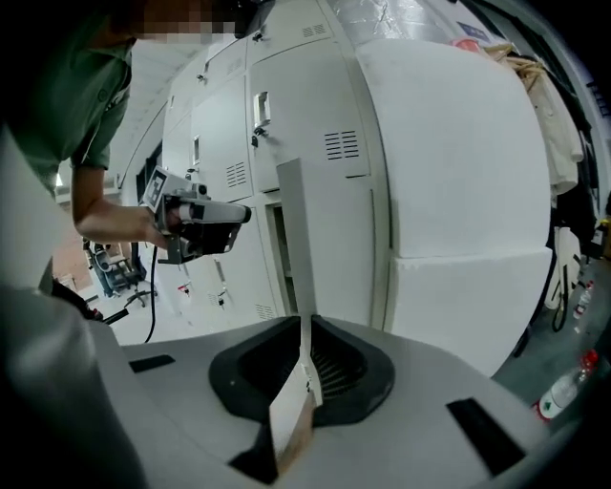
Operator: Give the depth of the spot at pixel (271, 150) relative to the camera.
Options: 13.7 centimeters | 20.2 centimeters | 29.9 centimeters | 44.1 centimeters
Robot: 29.9 centimeters
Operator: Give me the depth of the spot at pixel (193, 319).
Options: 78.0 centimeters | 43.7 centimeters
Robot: 78.0 centimeters
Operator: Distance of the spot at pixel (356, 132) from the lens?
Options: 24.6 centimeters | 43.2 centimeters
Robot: 24.6 centimeters
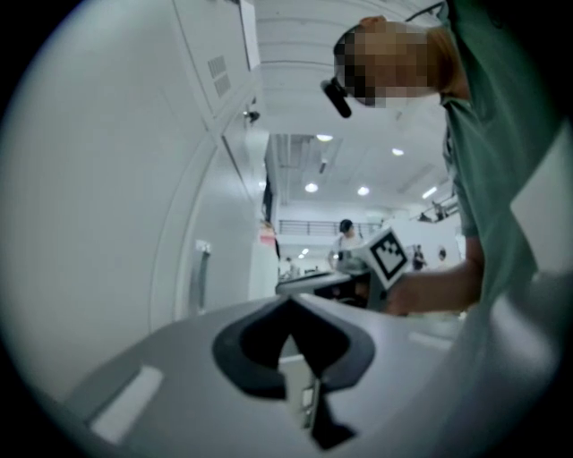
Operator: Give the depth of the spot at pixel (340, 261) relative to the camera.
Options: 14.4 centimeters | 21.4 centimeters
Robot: 21.4 centimeters
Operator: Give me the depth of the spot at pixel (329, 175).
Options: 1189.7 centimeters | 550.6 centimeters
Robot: 550.6 centimeters
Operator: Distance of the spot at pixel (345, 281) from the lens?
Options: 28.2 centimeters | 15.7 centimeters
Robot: 15.7 centimeters
